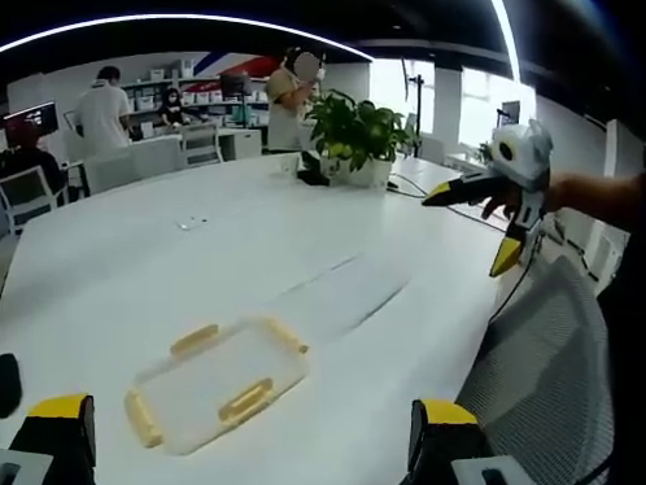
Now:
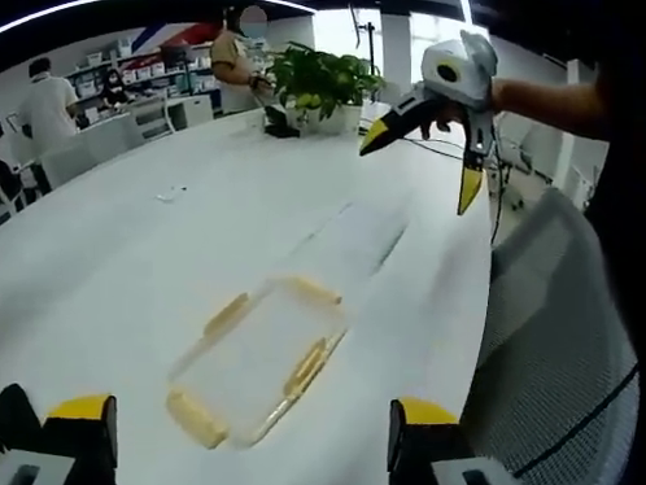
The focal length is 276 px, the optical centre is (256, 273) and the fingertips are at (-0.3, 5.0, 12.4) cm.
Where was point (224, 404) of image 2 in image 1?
[169, 414]
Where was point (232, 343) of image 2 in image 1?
[196, 366]
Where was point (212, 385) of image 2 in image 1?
[165, 396]
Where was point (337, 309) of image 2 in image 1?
[301, 356]
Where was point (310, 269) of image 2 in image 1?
[286, 315]
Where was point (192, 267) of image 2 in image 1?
[185, 294]
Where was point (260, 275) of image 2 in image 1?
[239, 312]
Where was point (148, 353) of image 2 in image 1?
[124, 357]
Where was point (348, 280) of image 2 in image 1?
[321, 332]
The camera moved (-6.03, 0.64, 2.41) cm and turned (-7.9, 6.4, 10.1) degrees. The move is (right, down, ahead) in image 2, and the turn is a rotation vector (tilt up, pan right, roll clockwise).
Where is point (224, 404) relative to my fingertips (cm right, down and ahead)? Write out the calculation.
Match in image 1: (169, 414)
Lens distortion: too large to triangulate
Depth by eye ≈ 22.4 cm
Right of the camera ≈ -2.8 cm
Down from the camera ≈ 11.6 cm
From the fingertips = (right, down, depth) − fingertips = (-2.8, 11.6, 22.4) − (-0.3, 5.0, 12.4) = (-2.5, 6.6, 10.0) cm
Is that point where the fingertips would close? no
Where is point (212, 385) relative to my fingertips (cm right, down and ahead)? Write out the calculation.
Match in image 1: (165, 396)
Lens distortion: too large to triangulate
Depth by eye ≈ 23.8 cm
Right of the camera ≈ -4.1 cm
Down from the camera ≈ 10.4 cm
From the fingertips = (right, down, depth) − fingertips = (-4.1, 10.4, 23.8) − (-0.3, 5.0, 12.4) = (-3.8, 5.4, 11.4) cm
Is that point where the fingertips would close? no
